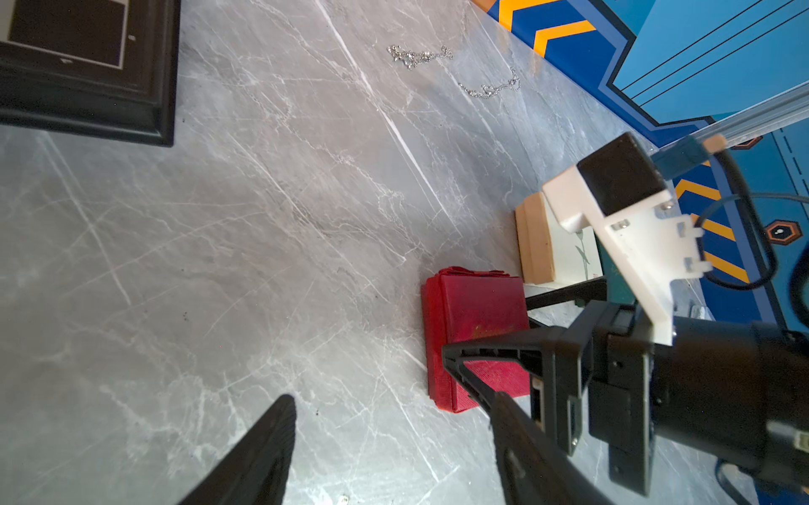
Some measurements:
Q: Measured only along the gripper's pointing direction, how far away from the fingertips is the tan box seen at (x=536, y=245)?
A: About 19.3 cm.
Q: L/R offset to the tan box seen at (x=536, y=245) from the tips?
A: Right 14.1 cm.
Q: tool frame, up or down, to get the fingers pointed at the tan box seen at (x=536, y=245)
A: Down.
